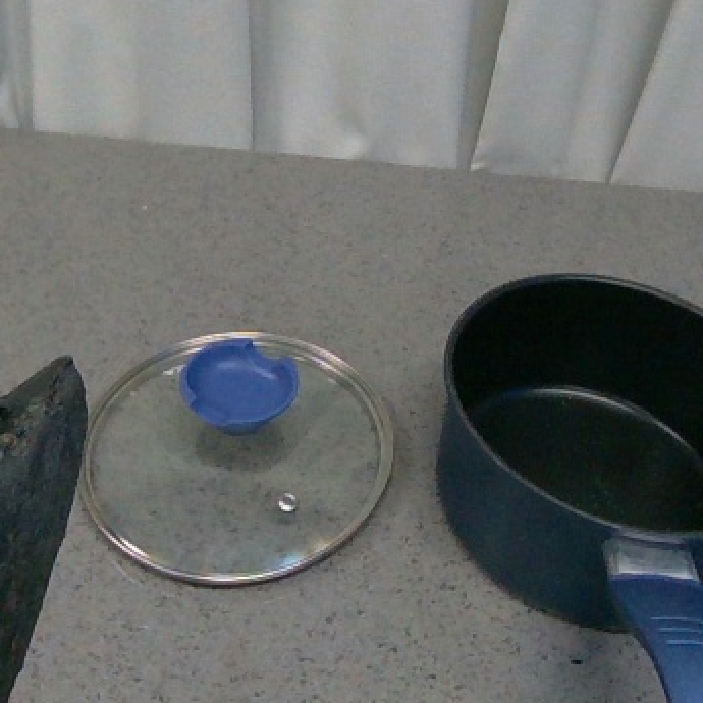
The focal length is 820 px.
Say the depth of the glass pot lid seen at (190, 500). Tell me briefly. It's 41.3cm away.
